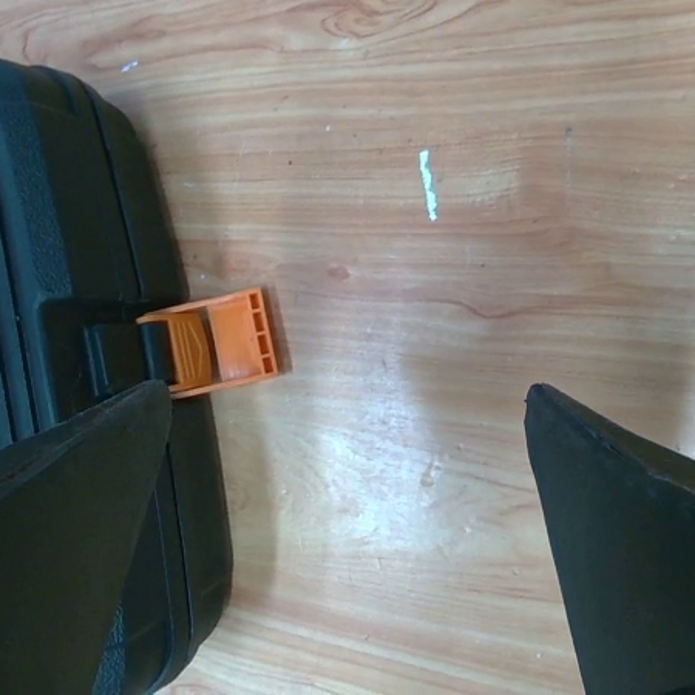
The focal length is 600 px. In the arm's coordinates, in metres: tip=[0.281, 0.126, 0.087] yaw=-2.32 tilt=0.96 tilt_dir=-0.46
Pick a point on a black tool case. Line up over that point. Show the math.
Black tool case: pixel (27, 240)
Going straight down, the gripper lands at: (430, 380)
Gap right in the image ≈ -0.121 m
Gap up in the image ≈ 0.048 m
Image right, in the arm's axes = (cos(yaw), sin(yaw)) = (cos(-2.32), sin(-2.32)) = (-0.681, -0.732)
Image up, in the arm's axes = (-sin(yaw), cos(yaw)) = (0.732, -0.681)
Move = gap right × image right + gap up × image up = -0.121 × (-0.681, -0.732) + 0.048 × (0.732, -0.681) = (0.118, 0.056) m
Goal = tip + move = (0.281, 0.126) + (0.118, 0.056) = (0.399, 0.182) m
Distance to move = √(0.118² + 0.056²) = 0.131 m
Lined up to begin with (within 0.02 m)? 0.131 ≥ 0.02, so no
